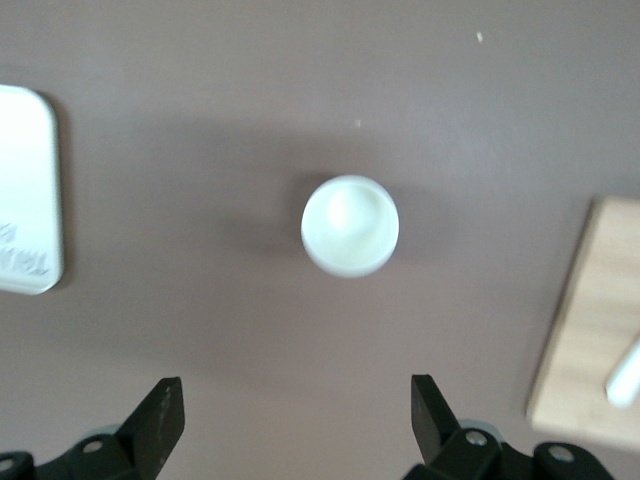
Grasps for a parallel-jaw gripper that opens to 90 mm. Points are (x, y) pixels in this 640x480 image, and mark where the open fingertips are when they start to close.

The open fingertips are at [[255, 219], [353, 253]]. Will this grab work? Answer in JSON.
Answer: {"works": false, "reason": "finger_hits_object"}

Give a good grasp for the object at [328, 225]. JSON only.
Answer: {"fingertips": [[302, 206], [402, 235]]}

